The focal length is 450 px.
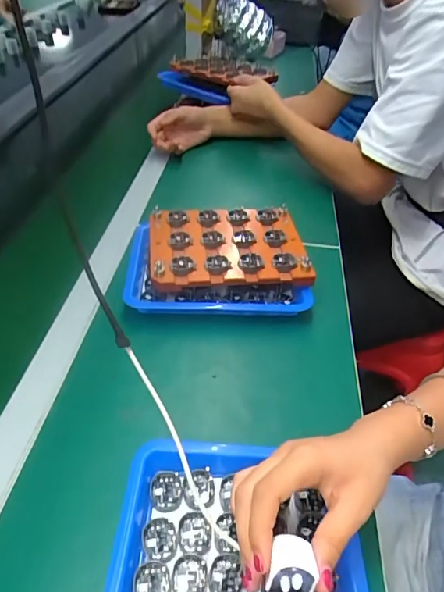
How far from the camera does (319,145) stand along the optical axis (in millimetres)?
719

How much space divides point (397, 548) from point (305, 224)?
0.60 metres

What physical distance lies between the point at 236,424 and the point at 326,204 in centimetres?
55.7

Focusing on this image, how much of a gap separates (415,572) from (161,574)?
0.814 feet

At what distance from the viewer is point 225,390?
0.45 meters

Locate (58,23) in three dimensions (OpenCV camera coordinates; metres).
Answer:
(-0.581, -0.963, 1.605)

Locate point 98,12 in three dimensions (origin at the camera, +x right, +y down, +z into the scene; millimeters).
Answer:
(-506, -1161, 1859)

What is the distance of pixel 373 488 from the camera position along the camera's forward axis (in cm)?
28.6

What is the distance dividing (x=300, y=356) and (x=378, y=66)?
60.2 centimetres

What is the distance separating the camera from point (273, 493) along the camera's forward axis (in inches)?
10.30

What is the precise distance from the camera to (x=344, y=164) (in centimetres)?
68.6

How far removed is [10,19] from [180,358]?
1.41 metres

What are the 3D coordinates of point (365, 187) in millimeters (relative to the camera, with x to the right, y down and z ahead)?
(221, -167, 689)

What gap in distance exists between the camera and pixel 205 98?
917mm

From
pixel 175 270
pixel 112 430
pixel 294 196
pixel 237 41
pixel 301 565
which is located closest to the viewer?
pixel 301 565

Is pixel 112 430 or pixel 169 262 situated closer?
pixel 112 430

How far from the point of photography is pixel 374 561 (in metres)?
0.32

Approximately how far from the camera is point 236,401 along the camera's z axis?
1.472ft

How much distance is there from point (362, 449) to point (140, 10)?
7.481ft

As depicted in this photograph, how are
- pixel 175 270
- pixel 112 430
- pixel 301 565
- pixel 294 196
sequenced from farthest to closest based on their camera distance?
pixel 294 196 > pixel 175 270 > pixel 112 430 > pixel 301 565

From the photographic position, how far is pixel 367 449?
0.30m

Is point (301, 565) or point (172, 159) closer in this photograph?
point (301, 565)

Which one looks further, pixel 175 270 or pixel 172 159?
pixel 172 159
